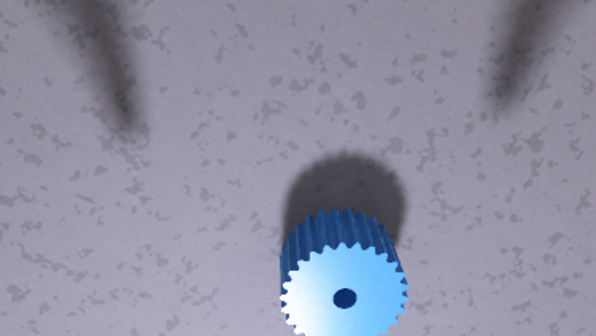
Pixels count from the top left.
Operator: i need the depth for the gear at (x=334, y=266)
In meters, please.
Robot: It's about 0.156 meters away.
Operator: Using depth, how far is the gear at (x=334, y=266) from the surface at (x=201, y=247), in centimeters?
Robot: Around 4.5 centimeters.
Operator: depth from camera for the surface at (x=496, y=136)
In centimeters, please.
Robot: I'd say 16.6 centimeters.
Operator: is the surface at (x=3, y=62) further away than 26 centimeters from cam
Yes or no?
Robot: No.
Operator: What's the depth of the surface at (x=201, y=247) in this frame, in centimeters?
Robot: 17.6 centimeters from the camera.
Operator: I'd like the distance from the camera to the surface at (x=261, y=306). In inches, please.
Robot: Estimated at 7.3 inches.
